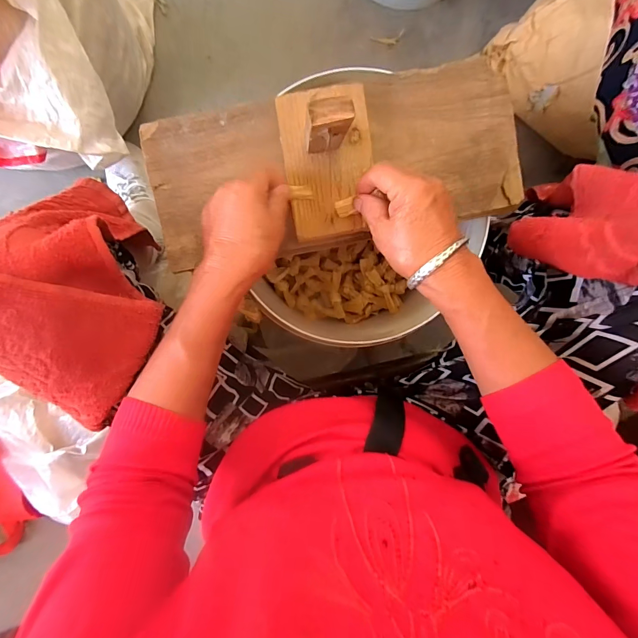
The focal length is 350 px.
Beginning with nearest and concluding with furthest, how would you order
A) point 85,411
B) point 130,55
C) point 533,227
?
1. point 85,411
2. point 533,227
3. point 130,55

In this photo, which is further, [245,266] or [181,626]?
[245,266]

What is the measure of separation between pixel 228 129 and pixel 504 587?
1.443 ft

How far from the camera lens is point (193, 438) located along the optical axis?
31.5cm

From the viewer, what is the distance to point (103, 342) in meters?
0.292

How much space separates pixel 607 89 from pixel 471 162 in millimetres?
237

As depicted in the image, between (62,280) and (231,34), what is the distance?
0.655m

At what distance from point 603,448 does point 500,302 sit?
0.413 ft

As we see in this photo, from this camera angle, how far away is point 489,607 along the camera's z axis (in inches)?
7.80

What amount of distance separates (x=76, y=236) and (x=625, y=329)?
467 millimetres

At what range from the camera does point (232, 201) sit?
11.83 inches

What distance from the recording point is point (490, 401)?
313 mm

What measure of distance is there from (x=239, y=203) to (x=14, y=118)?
0.340m

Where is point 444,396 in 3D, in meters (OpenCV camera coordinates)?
(0.147, 0.091, 0.424)

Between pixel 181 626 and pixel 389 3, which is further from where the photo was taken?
pixel 389 3

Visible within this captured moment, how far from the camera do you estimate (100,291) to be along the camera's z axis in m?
0.299

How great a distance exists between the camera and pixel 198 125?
14.58 inches

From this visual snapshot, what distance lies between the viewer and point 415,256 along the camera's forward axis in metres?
0.297

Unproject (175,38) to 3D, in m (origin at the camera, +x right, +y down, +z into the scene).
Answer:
(-0.273, -0.533, 0.663)

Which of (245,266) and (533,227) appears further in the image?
(533,227)

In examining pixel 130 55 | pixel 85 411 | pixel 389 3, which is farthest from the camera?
pixel 389 3

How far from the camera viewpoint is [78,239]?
274 mm

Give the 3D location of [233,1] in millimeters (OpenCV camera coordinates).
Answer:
(-163, -604, 666)
